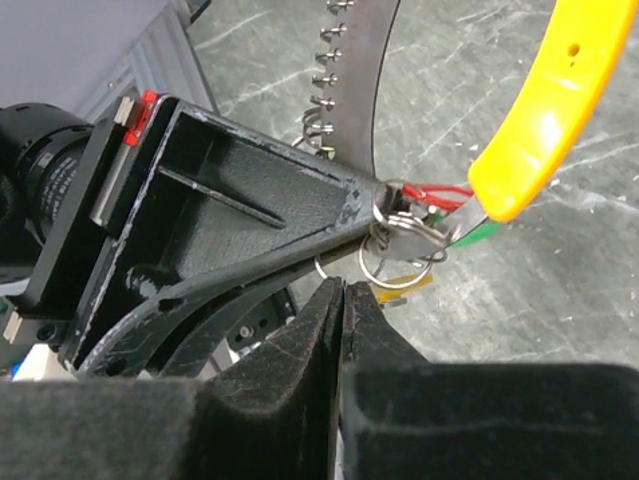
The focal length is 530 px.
Input: Find the depth of the point at [276, 2]. No need to be exact.
Output: Roughly 21 inches
Input: Depth of the point at [414, 310] from the viewer? No need to be exact.
Output: Roughly 17 inches
Input: Which of the point at [98, 263] and the point at [584, 291] is at the front, depth-wise?
Output: The point at [98, 263]
Input: How far is the point at [31, 243] located from the point at [414, 310]? No need to be exact.
Output: Roughly 11 inches
Input: Does the point at [126, 178] appear closer to the camera than the point at [287, 94] in this picture?
Output: Yes
Input: If you stretched a string from the point at [584, 291] straight to the point at [276, 2], how long would it be? No need to be exact.
Output: Roughly 16 inches
Input: What's the distance from my viewpoint to the point at [31, 243]? No need to be exact.
Output: Roughly 10 inches
